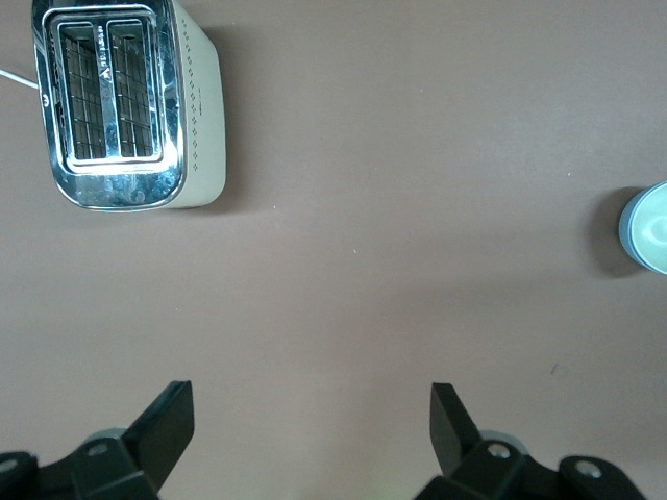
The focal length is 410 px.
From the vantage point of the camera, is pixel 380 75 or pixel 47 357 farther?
pixel 47 357

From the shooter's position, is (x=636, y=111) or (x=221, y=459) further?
(x=221, y=459)

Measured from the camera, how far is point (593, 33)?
1.882ft

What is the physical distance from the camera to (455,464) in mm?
116

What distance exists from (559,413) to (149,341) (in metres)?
0.671

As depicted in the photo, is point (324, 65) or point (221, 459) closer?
point (324, 65)

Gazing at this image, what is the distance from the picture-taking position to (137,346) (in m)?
0.649

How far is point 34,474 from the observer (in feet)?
0.336

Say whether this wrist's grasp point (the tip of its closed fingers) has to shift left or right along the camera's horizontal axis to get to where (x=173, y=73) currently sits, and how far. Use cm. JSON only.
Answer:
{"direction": "left", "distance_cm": 16.8}

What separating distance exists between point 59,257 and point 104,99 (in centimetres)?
31.9

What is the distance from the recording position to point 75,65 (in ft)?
1.482

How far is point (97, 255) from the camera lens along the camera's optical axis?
632 mm

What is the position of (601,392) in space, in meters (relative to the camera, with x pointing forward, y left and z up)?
(0.641, -0.425, -0.221)

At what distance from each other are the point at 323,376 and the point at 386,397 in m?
0.107

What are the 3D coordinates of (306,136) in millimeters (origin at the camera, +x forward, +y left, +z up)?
(601, 44, 175)

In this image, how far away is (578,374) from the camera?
0.638 meters

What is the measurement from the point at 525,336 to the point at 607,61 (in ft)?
1.384

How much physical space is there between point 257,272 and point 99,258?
25.2 cm

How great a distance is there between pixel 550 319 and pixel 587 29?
0.428 m

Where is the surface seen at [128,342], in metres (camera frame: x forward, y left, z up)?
(0.648, 0.336, -0.142)

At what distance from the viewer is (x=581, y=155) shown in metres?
0.595

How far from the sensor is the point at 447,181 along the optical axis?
605 millimetres

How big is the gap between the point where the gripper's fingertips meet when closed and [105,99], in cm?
43.6

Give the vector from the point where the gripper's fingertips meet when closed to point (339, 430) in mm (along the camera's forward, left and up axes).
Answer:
(495, -14, -227)

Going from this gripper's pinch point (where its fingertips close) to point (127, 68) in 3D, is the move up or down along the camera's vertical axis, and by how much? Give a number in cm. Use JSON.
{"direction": "up", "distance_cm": 27.3}
